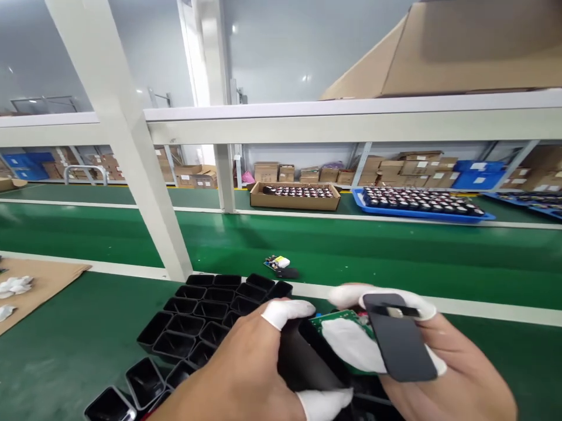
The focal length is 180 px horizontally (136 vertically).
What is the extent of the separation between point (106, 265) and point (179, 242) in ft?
0.98

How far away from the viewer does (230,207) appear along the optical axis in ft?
2.60

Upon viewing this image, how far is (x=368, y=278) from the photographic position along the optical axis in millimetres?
495

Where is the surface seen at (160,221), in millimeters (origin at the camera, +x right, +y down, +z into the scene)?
(-214, 25, 292)

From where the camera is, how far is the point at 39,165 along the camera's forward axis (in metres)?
2.95

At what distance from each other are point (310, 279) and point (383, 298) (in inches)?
14.04

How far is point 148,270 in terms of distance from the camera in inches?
16.69

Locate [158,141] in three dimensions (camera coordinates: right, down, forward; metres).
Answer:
(-0.186, -0.140, 0.248)

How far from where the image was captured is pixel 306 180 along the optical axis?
3.19 metres

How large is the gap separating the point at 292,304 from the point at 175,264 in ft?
1.03

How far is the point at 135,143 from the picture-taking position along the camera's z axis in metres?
0.21

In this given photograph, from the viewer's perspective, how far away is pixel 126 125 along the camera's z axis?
0.20m

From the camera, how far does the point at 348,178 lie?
343.9cm

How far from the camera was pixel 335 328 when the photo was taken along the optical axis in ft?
0.51

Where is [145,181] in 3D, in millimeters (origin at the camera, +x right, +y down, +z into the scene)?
(-206, -59, 246)

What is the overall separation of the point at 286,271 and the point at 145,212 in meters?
0.36
